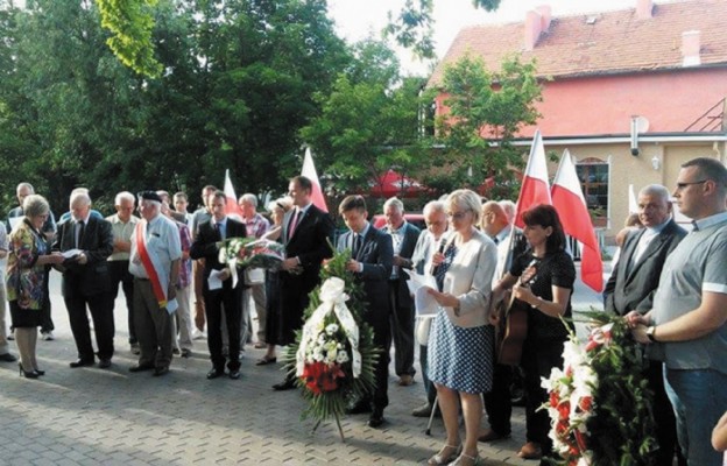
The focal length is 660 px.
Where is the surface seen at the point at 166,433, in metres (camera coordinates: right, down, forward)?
(-1.65, 1.68, 5.50)

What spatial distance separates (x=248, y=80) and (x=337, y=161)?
497 centimetres

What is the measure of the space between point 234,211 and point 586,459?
733 centimetres

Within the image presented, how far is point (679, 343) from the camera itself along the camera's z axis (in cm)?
341

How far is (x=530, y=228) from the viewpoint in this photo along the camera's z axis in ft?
15.0

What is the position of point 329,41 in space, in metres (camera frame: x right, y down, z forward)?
(-1.23, -6.88, 23.56)

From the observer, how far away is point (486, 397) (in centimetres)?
540

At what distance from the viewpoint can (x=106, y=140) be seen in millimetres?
23828

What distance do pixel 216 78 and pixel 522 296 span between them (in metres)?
20.5

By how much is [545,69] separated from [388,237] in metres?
28.8

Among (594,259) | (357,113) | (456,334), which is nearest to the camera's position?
(456,334)

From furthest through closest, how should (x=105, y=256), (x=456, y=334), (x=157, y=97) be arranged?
(x=157, y=97), (x=105, y=256), (x=456, y=334)

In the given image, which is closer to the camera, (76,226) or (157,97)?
(76,226)

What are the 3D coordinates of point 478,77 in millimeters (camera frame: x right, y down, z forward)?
(3826, -5185, 21875)

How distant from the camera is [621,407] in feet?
11.8

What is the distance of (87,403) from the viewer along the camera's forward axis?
634 centimetres

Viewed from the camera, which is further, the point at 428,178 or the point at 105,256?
the point at 428,178

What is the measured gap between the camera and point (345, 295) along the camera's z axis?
5.21 metres

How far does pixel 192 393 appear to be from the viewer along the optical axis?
667 centimetres

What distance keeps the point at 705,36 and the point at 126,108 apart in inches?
1011

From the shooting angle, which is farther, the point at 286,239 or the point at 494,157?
the point at 494,157

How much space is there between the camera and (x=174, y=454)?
503cm

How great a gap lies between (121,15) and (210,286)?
504 centimetres
